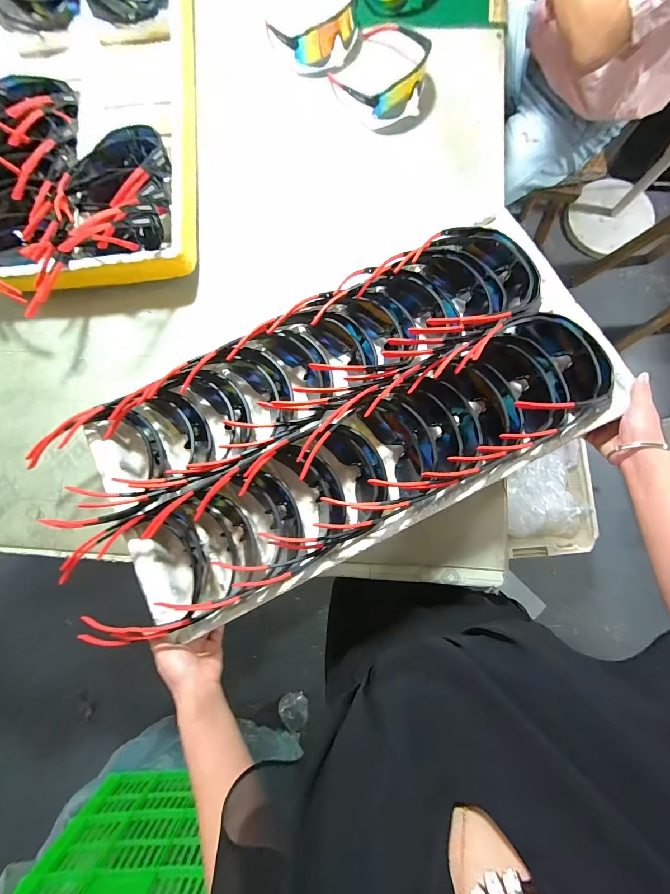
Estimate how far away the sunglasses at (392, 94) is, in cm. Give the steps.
Opposite edges: (429, 39), (372, 118)
True span ~ 17.4 cm
Span in the image = sqrt((429 - 372)**2 + (118 - 39)**2) = 97 px
Focal length ~ 320 px
Depth = focal length * true span / span in the image = 320 * 17.4 / 97 = 57.4 cm
